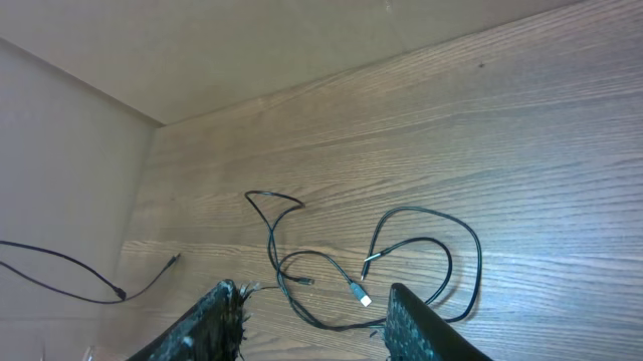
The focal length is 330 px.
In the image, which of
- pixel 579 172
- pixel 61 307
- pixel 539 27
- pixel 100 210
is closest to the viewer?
pixel 579 172

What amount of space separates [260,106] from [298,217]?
330 mm

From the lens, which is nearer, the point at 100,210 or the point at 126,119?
the point at 100,210

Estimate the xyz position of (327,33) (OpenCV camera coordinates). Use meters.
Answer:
(0.015, -0.270, 0.604)

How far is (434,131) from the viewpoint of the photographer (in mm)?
544

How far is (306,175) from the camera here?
66.7cm

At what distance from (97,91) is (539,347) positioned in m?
1.182

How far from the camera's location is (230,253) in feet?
2.349

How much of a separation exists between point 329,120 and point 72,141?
2.436 feet

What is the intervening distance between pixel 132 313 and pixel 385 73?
860 mm

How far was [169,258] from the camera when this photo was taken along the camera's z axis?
831mm

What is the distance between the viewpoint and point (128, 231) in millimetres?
988

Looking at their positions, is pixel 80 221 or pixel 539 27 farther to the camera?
pixel 80 221

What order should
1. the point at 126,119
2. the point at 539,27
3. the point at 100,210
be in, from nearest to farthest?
the point at 539,27, the point at 100,210, the point at 126,119

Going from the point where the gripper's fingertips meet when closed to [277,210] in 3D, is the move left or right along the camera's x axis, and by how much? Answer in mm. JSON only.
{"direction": "left", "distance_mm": 85}

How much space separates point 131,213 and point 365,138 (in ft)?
2.637

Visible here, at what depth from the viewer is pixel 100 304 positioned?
3.052 ft

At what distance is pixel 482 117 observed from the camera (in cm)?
50.7

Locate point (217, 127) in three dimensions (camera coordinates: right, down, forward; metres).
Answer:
(-0.278, -0.140, 0.896)

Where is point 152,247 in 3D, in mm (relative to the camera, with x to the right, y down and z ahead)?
(-456, 188, 889)

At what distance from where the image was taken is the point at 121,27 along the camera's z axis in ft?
2.145

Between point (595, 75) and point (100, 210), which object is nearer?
point (595, 75)

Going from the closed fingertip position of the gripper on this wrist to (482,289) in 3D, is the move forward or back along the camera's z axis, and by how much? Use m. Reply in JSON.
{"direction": "forward", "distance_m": 0.340}

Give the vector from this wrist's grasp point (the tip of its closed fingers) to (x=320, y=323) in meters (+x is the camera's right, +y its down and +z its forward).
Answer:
(0.004, 0.209, 0.452)

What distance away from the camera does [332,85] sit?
0.708 meters

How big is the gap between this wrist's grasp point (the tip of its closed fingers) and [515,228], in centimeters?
43.3

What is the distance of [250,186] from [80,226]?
548 millimetres
